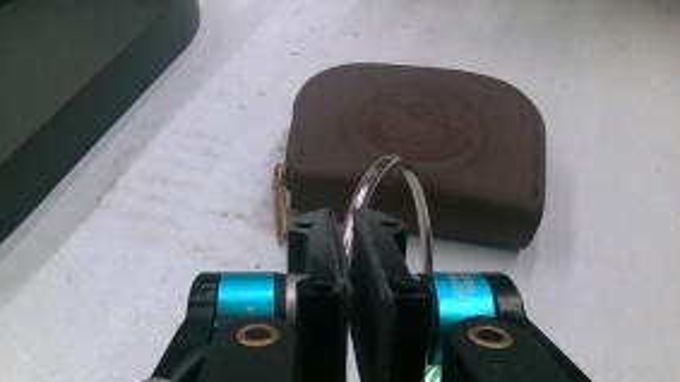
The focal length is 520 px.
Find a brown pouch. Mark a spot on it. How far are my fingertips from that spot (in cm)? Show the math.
Where the fingertips would meet: pixel (340, 284), depth ≈ 11.4 cm
Brown pouch: pixel (450, 118), depth ≈ 22.2 cm
Forward = object depth - fingertip depth = 22.2 - 11.4 = 10.8 cm
Right of the fingertips ≈ 5.6 cm
Down from the fingertips ≈ -6.3 cm
Total distance = √(forward² + right² + down²) = √(10.8² + 5.6² + (-6.3)²) = 13.7 cm
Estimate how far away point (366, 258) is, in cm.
9.6
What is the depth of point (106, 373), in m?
0.180
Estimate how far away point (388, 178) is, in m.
0.199
